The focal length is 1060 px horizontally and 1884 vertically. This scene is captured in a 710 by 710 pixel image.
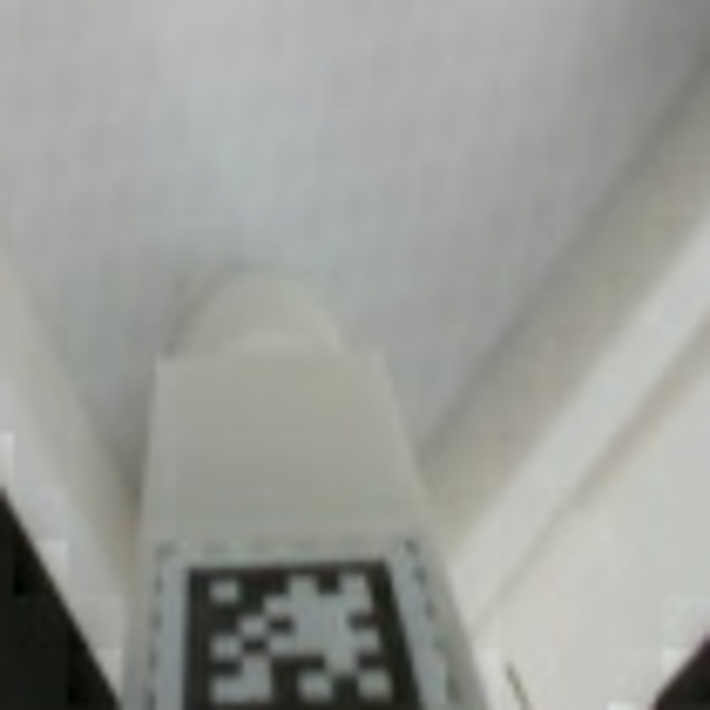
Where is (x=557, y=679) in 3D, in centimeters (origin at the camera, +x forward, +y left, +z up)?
(16.1, -3.0, -2.7)

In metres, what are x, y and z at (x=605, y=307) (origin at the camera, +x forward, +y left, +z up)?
(0.161, -0.036, 0.004)

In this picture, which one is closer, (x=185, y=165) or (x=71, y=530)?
(x=71, y=530)

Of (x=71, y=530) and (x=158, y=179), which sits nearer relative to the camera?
(x=71, y=530)

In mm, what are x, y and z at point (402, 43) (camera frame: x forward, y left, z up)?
(171, -7, 27)

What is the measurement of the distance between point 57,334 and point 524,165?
0.077m

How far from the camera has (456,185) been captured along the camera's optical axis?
17.6 cm

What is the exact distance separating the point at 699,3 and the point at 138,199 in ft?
0.295

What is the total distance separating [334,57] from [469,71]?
21 millimetres

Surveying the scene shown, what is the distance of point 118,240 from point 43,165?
1.3 cm

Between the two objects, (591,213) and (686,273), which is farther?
(591,213)

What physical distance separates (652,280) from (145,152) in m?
0.076

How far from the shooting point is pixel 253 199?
0.562 feet

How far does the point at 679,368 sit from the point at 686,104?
0.101 ft

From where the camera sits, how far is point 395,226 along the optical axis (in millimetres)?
175

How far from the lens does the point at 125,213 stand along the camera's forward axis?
0.552ft

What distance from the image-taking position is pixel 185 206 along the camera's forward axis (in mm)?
170

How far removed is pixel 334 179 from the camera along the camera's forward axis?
0.173 meters

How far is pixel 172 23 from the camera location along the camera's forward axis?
165mm

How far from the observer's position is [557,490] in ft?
0.512

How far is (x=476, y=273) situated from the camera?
7.02 inches
